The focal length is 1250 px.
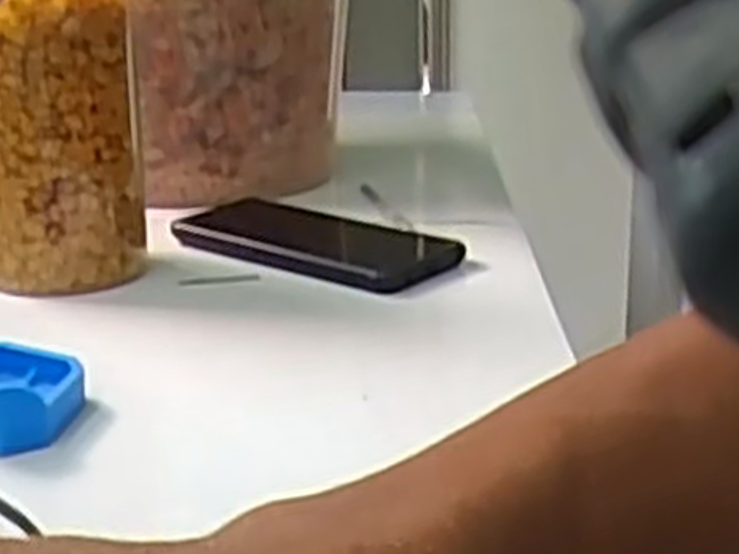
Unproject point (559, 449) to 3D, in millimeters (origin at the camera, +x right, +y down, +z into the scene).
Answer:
(46, 42, 309)

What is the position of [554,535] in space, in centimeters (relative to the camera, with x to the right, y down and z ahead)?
(4.3, 6.0, 29.1)

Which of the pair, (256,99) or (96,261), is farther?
(256,99)

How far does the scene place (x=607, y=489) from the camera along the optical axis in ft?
1.004

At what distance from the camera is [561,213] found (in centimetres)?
177.3

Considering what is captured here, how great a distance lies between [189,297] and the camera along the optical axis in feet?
2.128

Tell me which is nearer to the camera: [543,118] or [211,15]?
[211,15]

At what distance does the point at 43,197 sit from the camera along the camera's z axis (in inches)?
24.51

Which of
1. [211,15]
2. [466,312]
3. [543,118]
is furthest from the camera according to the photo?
[543,118]

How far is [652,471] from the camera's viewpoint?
1.041 feet

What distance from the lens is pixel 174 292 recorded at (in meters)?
0.652

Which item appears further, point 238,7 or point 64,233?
point 238,7

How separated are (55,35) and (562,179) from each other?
4.189ft

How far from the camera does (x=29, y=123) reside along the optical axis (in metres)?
0.609

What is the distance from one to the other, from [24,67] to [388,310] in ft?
0.707

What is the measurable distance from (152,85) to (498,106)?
1051 mm

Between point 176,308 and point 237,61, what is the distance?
0.728 feet

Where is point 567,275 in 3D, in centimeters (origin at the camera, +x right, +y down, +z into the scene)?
(27.3, -0.3, 173.4)

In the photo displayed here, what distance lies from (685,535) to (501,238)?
42.0 centimetres

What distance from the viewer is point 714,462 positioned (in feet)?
1.084

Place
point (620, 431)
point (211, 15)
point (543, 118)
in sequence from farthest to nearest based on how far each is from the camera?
point (543, 118), point (211, 15), point (620, 431)

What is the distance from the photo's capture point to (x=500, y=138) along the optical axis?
1781 millimetres

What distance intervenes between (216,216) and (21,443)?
0.902 ft
